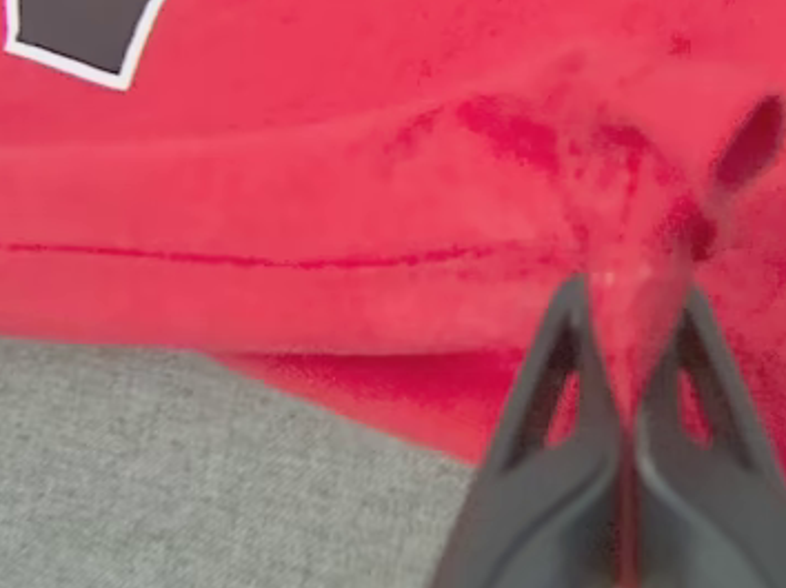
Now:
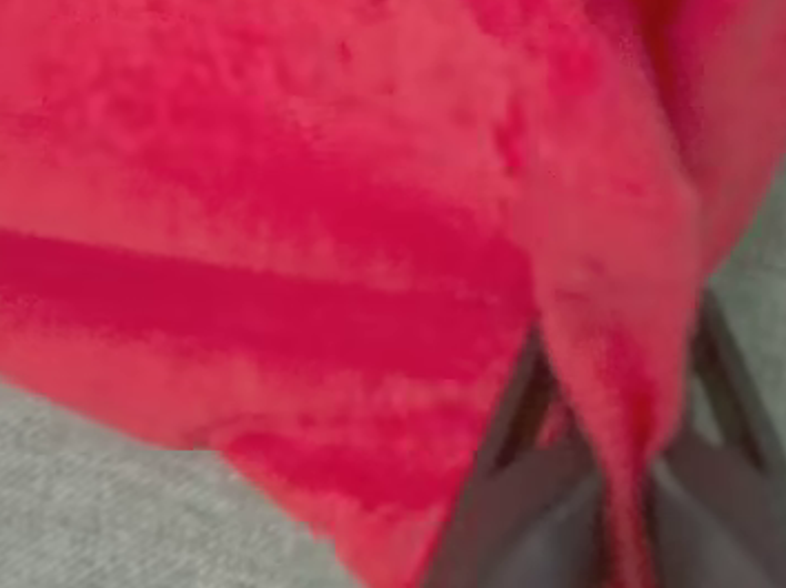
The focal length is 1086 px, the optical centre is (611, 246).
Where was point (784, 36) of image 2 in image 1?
out of view
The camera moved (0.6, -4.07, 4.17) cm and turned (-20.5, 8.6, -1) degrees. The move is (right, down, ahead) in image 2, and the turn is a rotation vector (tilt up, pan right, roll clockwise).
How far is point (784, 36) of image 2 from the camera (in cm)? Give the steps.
In image 1: out of view, so can't triangulate
Estimated depth ≈ 9.8 cm
